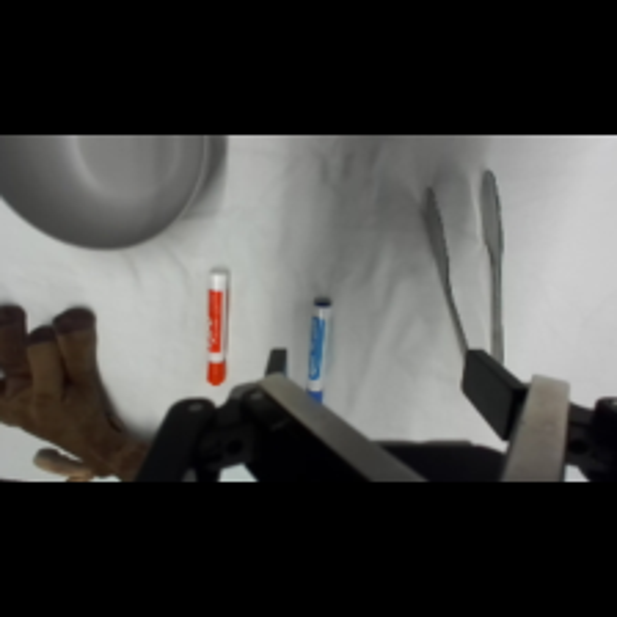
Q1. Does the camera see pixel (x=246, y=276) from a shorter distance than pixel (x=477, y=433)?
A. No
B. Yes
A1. B. Yes

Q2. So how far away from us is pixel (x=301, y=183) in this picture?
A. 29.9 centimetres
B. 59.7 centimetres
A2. A. 29.9 centimetres

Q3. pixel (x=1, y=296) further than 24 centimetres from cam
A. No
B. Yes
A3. B. Yes

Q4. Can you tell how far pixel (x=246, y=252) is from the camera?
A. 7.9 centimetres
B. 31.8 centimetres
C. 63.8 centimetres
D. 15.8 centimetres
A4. B. 31.8 centimetres

